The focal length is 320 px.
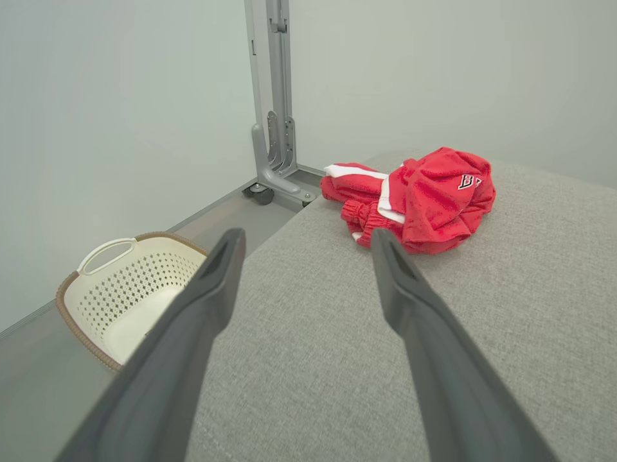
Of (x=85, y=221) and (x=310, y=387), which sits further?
(x=85, y=221)

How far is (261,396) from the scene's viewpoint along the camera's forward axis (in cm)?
21.3

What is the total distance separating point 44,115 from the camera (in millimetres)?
484

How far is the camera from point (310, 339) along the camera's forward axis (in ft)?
0.781

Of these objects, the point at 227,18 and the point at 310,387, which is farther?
the point at 227,18

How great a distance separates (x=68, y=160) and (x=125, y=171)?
0.109 m

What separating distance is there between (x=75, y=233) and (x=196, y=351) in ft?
2.230

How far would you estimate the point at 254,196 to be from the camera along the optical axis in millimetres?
1015

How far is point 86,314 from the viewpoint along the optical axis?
566 mm

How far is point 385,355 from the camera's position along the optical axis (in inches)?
8.83

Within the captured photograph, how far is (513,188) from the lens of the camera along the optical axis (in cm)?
38.2

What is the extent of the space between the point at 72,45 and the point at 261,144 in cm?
50.5

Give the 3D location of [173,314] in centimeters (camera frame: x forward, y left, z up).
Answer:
(7.1, 3.1, -1.9)

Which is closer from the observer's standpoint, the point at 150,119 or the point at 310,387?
the point at 310,387

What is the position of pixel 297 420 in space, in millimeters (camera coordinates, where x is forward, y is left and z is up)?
(201, 7, -121)

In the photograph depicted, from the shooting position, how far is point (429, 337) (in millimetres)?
70

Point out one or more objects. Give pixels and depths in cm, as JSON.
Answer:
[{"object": "grey metal post", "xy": [276, 97], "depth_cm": 93.3}]

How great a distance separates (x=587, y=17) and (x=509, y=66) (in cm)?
13.6
